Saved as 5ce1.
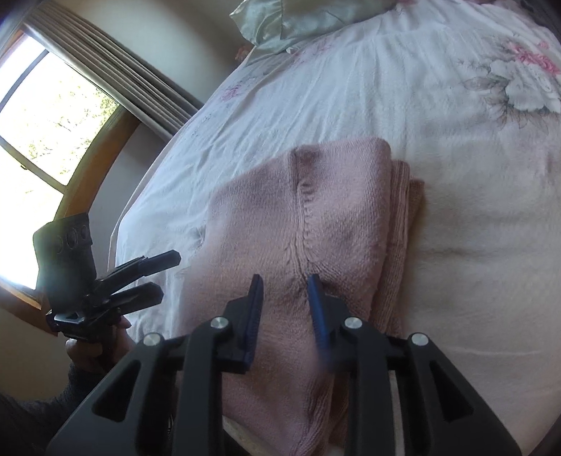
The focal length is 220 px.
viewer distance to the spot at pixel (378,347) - 66 millimetres
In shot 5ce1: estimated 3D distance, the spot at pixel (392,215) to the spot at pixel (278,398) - 147 millimetres
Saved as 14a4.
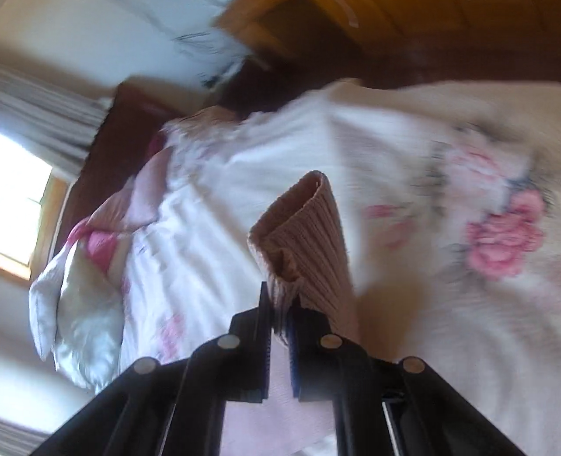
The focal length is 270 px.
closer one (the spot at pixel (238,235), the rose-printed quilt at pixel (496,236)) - The rose-printed quilt at pixel (496,236)
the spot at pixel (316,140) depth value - 335 millimetres
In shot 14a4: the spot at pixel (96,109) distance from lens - 1266 millimetres
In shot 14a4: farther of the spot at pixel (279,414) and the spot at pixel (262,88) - The spot at pixel (262,88)
